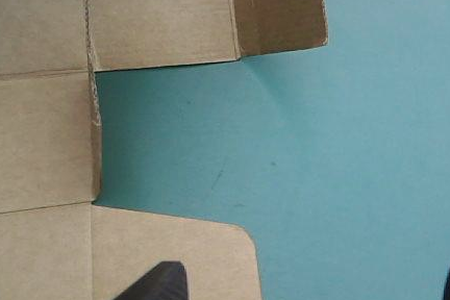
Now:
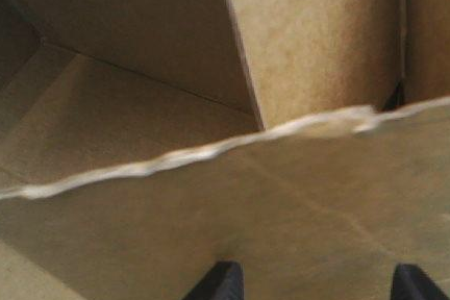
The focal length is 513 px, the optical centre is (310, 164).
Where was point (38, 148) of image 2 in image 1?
out of view
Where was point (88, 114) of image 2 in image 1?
out of view
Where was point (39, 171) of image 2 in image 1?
out of view
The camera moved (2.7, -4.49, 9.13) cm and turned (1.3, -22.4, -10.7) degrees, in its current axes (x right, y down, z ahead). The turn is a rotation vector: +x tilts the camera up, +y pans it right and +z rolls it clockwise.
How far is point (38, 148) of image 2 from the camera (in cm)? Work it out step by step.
In image 1: out of view, so can't triangulate
Estimated depth ~ 33.1 cm
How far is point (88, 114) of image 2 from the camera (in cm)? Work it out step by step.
In image 1: out of view, so can't triangulate
Estimated depth ~ 33.6 cm
